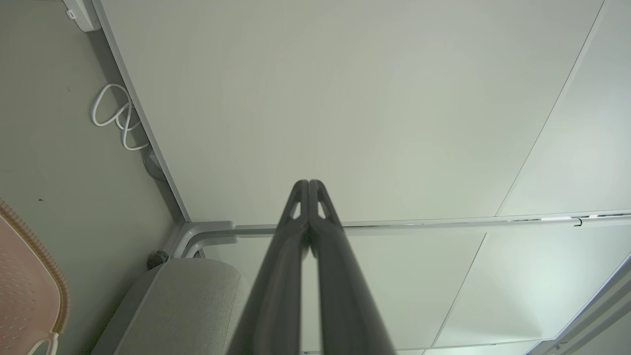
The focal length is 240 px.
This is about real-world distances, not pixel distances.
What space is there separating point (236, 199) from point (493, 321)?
1589mm

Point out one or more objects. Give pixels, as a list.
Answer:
- basket (29, 276)

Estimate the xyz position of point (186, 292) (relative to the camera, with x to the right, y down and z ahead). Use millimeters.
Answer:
(-325, 308, 594)

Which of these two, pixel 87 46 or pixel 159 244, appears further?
pixel 159 244

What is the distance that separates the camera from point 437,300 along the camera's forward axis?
118.8 cm

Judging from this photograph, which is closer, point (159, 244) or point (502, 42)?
point (502, 42)

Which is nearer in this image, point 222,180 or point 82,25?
point 82,25

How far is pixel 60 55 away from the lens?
1.635 feet

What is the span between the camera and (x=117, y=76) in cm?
66.7

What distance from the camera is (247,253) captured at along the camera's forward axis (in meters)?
1.020

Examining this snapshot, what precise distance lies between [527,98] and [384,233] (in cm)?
61.8

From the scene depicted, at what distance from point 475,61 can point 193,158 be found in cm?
84.1

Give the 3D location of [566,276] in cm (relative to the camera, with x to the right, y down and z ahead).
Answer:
(123.6, 53.0, 112.8)

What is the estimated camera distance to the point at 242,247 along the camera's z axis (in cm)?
100.1

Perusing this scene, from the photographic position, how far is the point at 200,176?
793 mm

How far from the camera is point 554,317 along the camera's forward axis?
4.418 ft

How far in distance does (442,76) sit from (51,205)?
0.958 meters

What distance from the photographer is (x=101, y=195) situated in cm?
60.4
